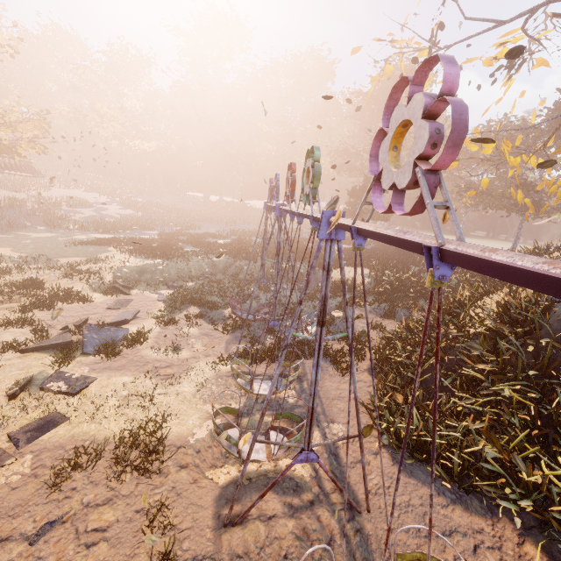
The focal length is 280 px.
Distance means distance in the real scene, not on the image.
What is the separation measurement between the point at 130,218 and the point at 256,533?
47490 mm

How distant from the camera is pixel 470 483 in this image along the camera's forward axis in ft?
22.5

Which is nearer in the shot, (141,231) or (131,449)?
(131,449)

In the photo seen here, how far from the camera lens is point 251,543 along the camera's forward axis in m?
5.40

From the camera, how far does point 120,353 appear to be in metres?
11.3

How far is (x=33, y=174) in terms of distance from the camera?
3847cm

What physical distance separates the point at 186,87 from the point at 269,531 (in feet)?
222

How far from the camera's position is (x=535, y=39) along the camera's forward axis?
42.5 feet

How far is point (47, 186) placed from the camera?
5062 cm

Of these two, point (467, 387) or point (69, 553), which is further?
point (467, 387)

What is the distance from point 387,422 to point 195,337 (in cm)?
896

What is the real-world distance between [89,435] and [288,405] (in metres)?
5.72

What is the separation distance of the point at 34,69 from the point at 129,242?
75393 mm

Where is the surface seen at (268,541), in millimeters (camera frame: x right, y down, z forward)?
(-230, 5073, 5457)

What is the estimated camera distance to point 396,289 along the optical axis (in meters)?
19.9

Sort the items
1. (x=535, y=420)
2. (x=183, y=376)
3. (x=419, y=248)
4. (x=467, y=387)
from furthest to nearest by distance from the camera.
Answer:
(x=183, y=376)
(x=467, y=387)
(x=535, y=420)
(x=419, y=248)

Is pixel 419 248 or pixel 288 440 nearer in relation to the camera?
pixel 419 248

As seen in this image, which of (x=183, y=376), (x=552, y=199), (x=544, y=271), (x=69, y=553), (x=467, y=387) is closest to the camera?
(x=544, y=271)

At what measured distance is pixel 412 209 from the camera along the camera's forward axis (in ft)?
7.07

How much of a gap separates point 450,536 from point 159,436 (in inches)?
278

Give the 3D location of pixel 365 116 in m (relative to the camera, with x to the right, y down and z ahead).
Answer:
(15.29, -29.41, 50.19)

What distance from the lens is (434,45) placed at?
1264cm

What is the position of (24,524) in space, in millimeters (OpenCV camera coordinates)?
(-4960, 4739, 5445)
